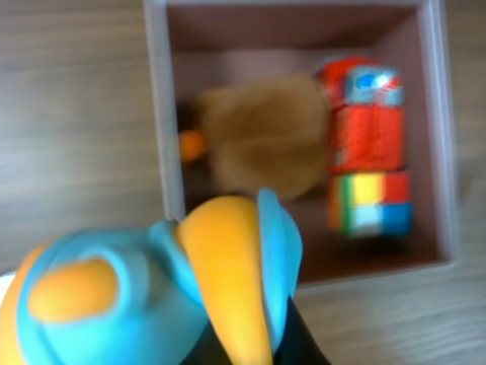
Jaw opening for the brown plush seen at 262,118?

About 86 mm

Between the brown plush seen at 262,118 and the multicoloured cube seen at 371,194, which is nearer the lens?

The brown plush

